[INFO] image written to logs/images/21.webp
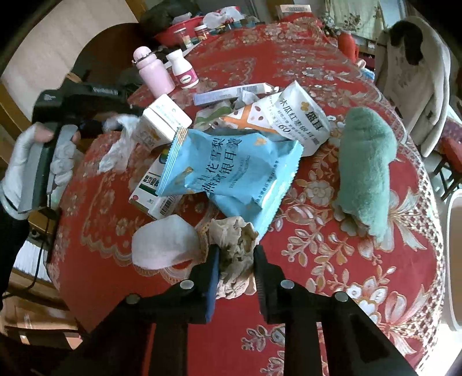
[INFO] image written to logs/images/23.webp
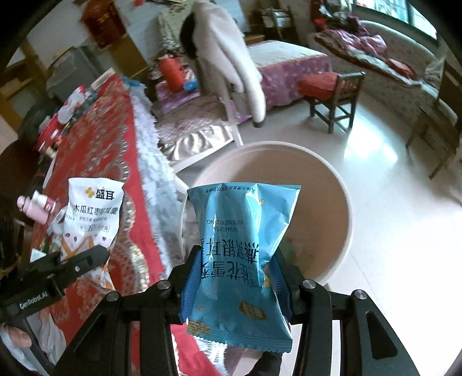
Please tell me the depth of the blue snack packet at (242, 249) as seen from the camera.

Roughly 4.0 in.

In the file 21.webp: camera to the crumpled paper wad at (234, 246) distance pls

It's about 4.6 in away.

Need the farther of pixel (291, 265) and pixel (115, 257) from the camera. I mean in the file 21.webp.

Pixel (115, 257), by depth.

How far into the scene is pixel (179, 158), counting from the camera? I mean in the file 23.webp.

Somewhere near 30.0 in.

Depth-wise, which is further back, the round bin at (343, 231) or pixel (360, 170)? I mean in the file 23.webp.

Pixel (360, 170) is further.

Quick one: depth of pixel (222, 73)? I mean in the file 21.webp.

Depth: 16.8 in.

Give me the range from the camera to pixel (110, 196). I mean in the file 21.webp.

That's 11.7 in.

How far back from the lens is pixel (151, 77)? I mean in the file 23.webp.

Roughly 70.2 in from the viewpoint.

